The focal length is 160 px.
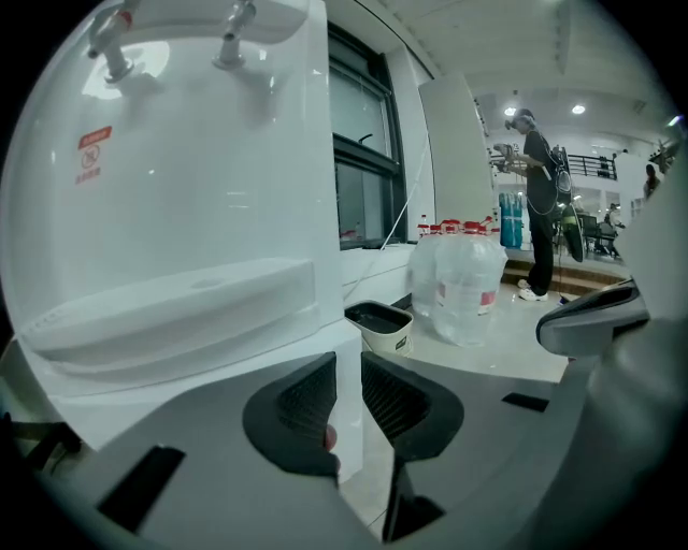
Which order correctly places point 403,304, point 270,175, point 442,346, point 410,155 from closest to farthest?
1. point 270,175
2. point 442,346
3. point 403,304
4. point 410,155

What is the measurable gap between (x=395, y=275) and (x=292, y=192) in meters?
0.77

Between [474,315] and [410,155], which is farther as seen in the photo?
[410,155]

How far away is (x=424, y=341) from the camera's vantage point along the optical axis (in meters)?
0.64

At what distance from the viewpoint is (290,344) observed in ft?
0.37

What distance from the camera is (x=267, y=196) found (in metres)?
0.10

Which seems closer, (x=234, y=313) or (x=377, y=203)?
(x=234, y=313)

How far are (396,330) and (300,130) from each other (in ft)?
1.93

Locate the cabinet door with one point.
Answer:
(347, 429)

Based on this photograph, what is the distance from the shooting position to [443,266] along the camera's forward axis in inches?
24.79

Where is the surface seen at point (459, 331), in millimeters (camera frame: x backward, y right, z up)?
(-567, 472, -234)

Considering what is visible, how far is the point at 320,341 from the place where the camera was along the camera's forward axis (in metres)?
0.12

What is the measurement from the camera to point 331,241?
0.12m

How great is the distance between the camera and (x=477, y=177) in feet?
2.65

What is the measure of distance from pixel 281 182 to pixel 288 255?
5.4cm

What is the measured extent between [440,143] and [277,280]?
149.6 centimetres

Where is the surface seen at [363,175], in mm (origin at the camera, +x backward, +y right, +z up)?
(-1221, 159, 826)

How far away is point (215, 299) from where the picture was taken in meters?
0.07
